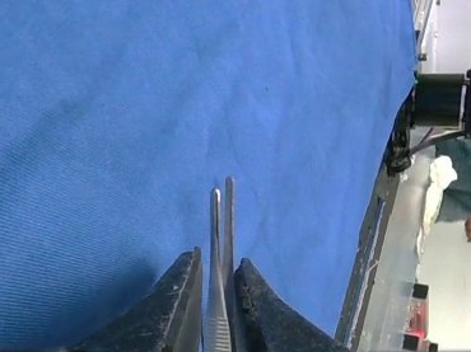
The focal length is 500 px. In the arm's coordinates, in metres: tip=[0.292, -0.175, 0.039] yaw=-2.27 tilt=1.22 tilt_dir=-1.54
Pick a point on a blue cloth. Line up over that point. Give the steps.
Blue cloth: pixel (51, 70)
Spot straight below the gripper: (156, 260)
Offset right in the image ≈ -0.041 m
Offset up in the image ≈ 0.056 m
Image right, in the arm's axes = (cos(yaw), sin(yaw)) = (cos(-2.27), sin(-2.27)) = (-0.644, -0.765)
Image up, in the arm's axes = (-sin(yaw), cos(yaw)) = (0.765, -0.644)
Move = offset right × image right + offset up × image up = -0.041 × (-0.644, -0.765) + 0.056 × (0.765, -0.644) = (0.069, -0.005) m
Goal = tip + move = (0.292, -0.175) + (0.069, -0.005) = (0.361, -0.180) m
Length of the move = √(0.069² + (-0.005)²) = 0.069 m
Lined up before the move (within 0.02 m)? 0.069 ≥ 0.02, so no
